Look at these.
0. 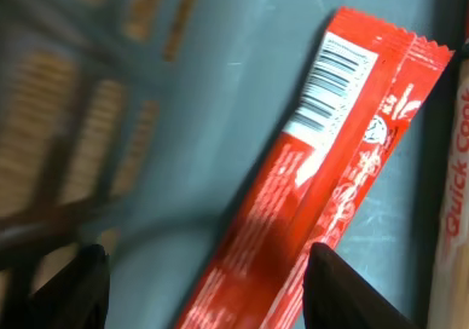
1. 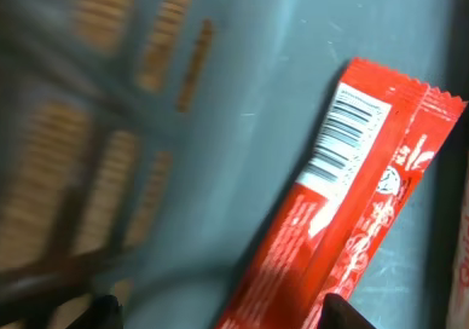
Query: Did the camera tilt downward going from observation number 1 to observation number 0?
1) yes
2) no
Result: 1)
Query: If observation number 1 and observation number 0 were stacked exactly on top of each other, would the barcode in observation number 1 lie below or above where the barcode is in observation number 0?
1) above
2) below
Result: 2)
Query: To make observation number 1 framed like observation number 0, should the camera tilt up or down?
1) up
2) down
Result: 2)
